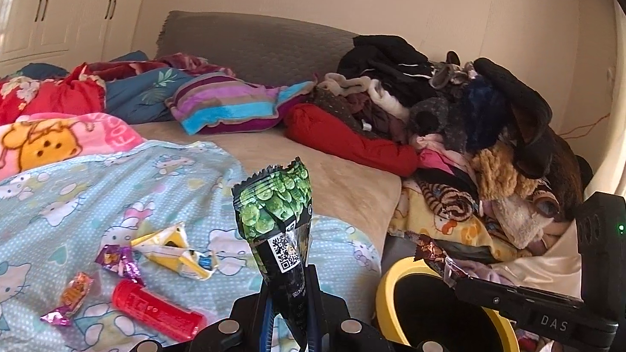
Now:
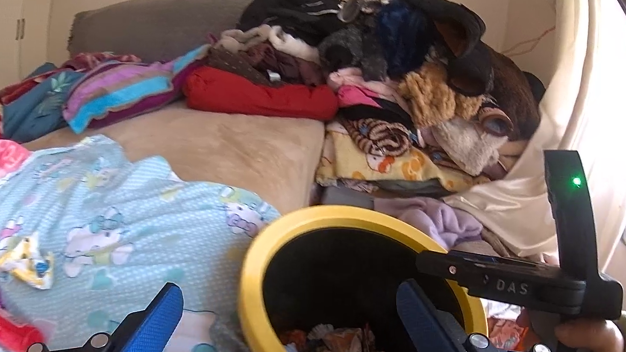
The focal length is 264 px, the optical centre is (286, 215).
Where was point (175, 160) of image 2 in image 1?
hidden
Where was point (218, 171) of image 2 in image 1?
[336, 209]
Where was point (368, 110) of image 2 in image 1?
[443, 176]
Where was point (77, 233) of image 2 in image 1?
[220, 235]
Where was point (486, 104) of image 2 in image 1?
[541, 186]
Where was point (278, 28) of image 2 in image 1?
[377, 82]
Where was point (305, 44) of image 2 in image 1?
[398, 103]
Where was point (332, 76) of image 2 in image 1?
[418, 139]
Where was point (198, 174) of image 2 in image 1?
[322, 209]
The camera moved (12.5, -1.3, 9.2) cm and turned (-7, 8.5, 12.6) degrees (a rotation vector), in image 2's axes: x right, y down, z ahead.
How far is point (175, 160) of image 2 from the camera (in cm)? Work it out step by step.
Match in image 1: hidden, so can't triangulate
Depth by eye ≈ 45.0 cm
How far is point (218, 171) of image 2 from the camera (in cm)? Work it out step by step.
Match in image 1: (336, 209)
Lens distortion: small
Corrected for the turn = (336, 209) rotated by (7, -8.5, -12.6) degrees = (291, 171)
Shift in x = 291 − 218 = 73 px
Pixels from centre = 291 − 286 = 5 px
Depth = (focal length × move right − pixels from centre × move ahead) ÷ shift = (264 × 12.5 − 5 × 9.2) ÷ 73 = (3300 − 46) ÷ 73 = 3254 ÷ 73 = 44.6 cm
